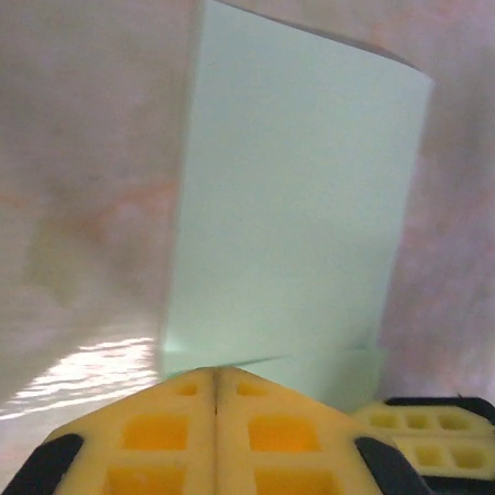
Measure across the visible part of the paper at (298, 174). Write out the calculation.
Real size ≈ 10.7 cm
Edges: (272, 373), (318, 35)
Size in the image = √((318 - 272)² + (373 - 35)²) = 341 px
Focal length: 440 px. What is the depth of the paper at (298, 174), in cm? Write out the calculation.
Depth = focal length × real size / size in the image = 440 × 10.7 / 341 = 13.8 cm
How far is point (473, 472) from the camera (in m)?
0.131
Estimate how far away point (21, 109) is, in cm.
8.5
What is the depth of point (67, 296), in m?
0.098
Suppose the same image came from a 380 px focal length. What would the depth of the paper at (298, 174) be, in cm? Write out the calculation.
Depth = focal length × real size / size in the image = 380 × 10.7 / 341 = 11.9 cm
